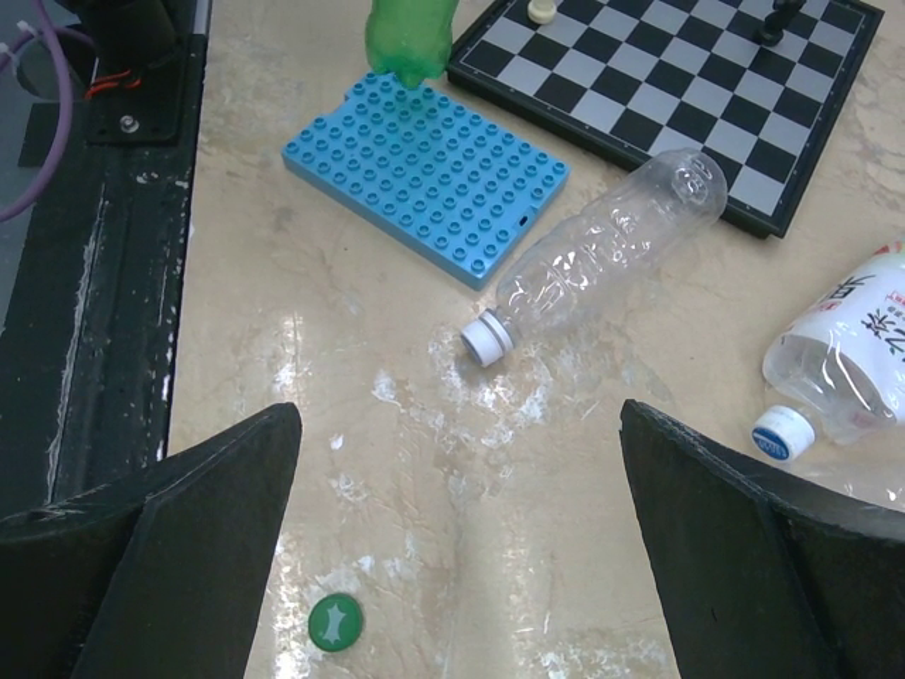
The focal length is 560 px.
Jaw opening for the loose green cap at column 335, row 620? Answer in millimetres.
31

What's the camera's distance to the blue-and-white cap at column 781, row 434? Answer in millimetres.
325

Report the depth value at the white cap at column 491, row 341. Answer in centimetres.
35.7

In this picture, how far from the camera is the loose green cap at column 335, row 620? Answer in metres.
0.307

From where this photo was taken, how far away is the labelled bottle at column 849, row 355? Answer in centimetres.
32.4

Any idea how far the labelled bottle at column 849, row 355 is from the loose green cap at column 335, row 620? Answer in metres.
0.332

